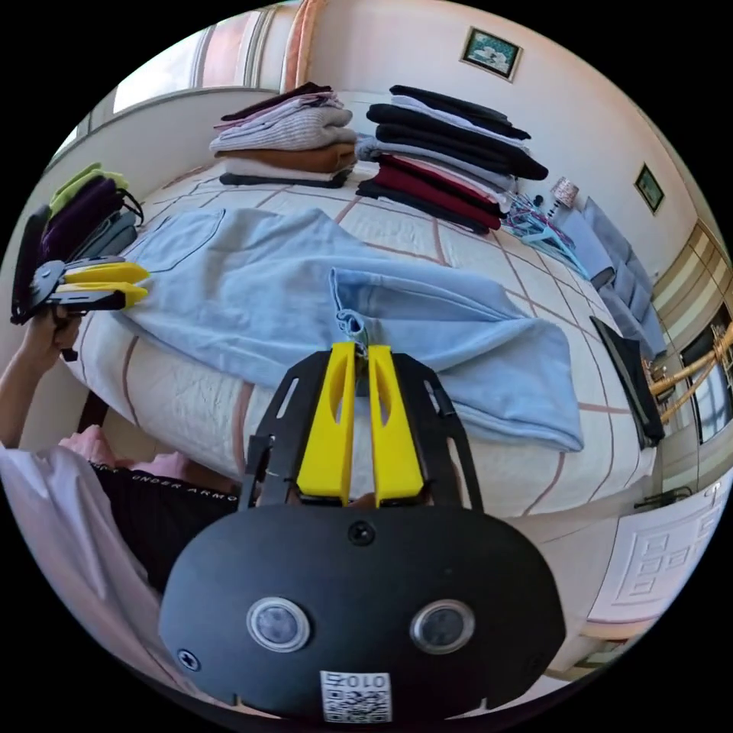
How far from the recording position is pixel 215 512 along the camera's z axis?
0.594ft

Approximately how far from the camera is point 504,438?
0.673ft

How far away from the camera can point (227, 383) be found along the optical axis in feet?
0.62

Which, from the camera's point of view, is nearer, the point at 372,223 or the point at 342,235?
the point at 342,235

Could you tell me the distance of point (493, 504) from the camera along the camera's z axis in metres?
0.22

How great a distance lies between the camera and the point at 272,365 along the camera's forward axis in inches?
7.50

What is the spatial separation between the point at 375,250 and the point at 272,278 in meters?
0.17

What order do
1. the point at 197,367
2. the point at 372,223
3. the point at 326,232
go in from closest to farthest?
the point at 197,367
the point at 326,232
the point at 372,223

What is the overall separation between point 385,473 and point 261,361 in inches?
6.77

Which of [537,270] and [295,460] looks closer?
[295,460]

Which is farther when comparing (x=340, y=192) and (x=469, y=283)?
(x=340, y=192)

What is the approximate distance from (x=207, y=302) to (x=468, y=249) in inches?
19.09

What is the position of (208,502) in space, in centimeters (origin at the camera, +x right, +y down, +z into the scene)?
(-19.2, 15.4, 18.8)

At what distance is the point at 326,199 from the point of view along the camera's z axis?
0.40 m

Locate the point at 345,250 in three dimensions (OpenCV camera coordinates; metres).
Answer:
(-0.031, -0.176, 0.277)

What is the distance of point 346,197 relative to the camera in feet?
1.38

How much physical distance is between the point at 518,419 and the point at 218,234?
1.503ft

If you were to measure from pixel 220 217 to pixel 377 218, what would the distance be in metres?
0.30

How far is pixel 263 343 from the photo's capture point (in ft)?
0.64

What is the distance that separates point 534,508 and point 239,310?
1.607ft

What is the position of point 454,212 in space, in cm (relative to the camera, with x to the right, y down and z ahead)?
(21.7, -39.9, 41.4)

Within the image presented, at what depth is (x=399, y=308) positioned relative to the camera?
0.757 feet

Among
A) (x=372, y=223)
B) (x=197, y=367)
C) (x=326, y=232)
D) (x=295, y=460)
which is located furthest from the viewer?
(x=372, y=223)
